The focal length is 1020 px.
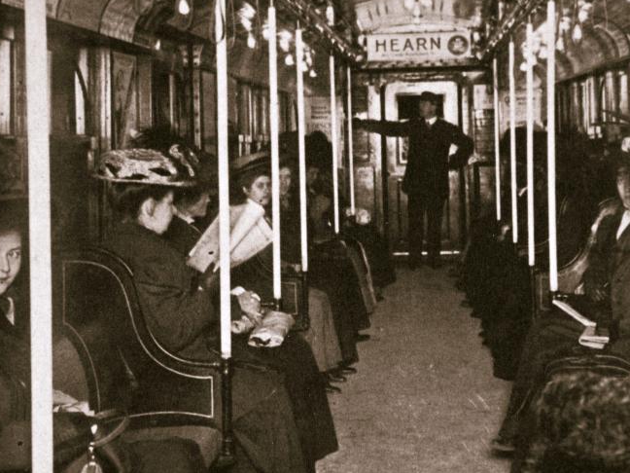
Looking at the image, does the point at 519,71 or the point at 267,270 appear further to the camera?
the point at 519,71

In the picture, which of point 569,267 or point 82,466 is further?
point 569,267

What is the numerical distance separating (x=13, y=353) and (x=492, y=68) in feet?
34.2

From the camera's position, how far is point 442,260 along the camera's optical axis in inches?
480

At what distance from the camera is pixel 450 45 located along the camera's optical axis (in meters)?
12.7

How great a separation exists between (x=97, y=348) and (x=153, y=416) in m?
0.33

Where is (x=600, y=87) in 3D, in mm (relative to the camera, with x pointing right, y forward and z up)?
(2817, 9912, 1474)

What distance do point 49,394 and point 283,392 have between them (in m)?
1.81

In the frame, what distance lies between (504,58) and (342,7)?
2.33 m

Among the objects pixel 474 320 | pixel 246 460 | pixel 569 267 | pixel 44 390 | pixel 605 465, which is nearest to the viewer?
pixel 605 465

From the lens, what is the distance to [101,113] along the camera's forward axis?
652 centimetres

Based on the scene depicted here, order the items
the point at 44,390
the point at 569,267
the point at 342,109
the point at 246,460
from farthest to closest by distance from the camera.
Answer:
the point at 342,109 → the point at 569,267 → the point at 246,460 → the point at 44,390

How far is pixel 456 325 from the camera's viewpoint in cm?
812

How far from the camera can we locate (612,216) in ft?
17.8

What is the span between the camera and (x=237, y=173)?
586 centimetres

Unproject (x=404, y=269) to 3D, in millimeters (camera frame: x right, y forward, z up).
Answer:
(1040, 11725, -376)

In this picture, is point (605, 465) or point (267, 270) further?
point (267, 270)

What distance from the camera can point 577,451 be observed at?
1603mm

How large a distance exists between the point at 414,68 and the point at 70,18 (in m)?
7.30

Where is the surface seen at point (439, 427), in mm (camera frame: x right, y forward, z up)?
(651, 5293, -995)

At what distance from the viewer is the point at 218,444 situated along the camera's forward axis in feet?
11.9

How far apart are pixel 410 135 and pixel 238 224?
6.95 m

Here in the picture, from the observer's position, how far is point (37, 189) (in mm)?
2180
